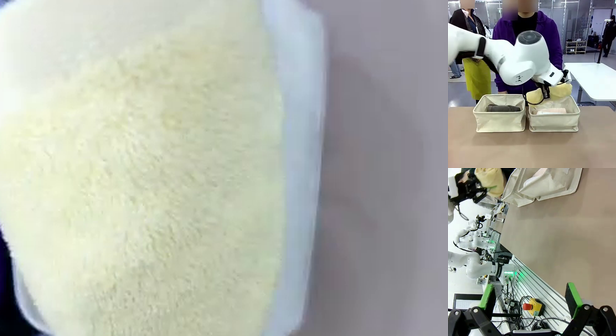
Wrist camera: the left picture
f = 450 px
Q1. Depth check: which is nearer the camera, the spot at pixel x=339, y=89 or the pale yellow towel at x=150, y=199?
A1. The pale yellow towel at x=150, y=199.

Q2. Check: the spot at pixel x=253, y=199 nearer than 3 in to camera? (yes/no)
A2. No.

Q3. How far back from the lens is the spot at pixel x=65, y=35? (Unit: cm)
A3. 8.2 cm.

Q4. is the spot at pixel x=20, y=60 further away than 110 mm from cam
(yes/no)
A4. No.

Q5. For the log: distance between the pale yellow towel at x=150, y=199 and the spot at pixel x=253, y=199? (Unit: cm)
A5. 2.6 cm.

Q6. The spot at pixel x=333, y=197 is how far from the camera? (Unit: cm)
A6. 36.1 cm.

